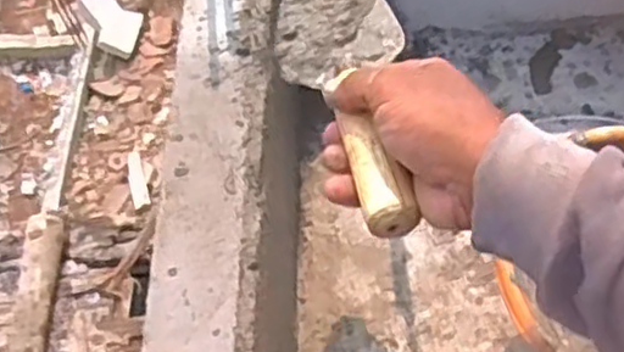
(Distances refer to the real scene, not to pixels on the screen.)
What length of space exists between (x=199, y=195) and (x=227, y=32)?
0.558 ft

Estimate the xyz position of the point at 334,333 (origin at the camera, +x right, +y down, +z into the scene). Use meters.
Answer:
(0.024, 0.165, 0.878)

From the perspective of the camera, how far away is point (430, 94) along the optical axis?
43.7cm

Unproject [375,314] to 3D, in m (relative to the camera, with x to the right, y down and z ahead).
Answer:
(0.068, 0.147, 0.883)

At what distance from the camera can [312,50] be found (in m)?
0.619

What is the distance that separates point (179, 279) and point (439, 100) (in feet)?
1.038

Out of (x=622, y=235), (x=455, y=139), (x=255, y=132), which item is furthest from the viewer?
(x=255, y=132)

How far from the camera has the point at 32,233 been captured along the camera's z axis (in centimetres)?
141.2

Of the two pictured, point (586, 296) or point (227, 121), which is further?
point (227, 121)

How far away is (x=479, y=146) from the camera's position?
0.424m

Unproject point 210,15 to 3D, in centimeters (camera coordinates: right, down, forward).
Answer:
(-9.6, -15.2, 79.5)

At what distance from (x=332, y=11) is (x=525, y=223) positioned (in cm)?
26.8

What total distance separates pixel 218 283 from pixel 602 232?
1.159 ft

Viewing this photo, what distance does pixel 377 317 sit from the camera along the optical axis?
88.2 centimetres

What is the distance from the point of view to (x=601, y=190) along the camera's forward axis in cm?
39.4

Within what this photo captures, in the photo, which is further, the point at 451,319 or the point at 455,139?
the point at 451,319

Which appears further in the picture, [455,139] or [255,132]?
[255,132]

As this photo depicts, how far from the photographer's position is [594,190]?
394mm

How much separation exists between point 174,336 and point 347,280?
0.296 meters

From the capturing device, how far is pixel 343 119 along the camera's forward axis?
0.520 meters

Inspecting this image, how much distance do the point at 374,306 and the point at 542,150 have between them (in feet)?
1.641

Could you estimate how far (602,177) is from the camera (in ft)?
1.310

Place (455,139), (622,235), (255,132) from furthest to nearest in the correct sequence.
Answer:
(255,132) → (455,139) → (622,235)
